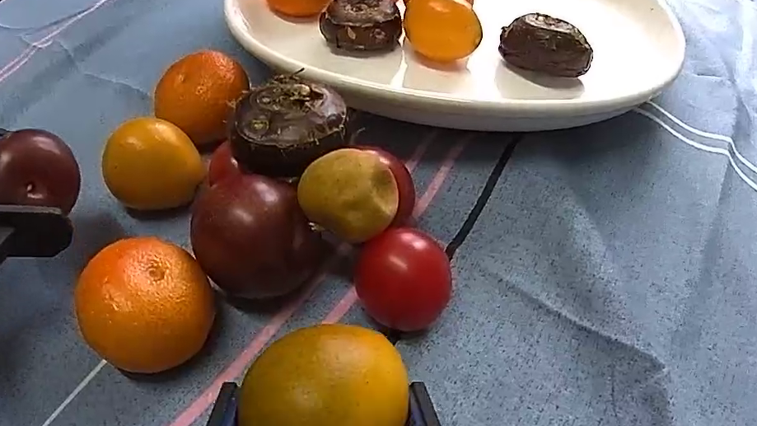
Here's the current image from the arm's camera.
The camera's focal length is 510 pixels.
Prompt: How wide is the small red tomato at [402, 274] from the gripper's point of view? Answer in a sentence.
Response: To fit around the small red tomato at [402, 274], the fingers should spread 2.8 cm.

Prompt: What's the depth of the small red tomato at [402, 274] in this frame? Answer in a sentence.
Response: The camera's distance to the small red tomato at [402, 274] comes out to 14.1 cm.

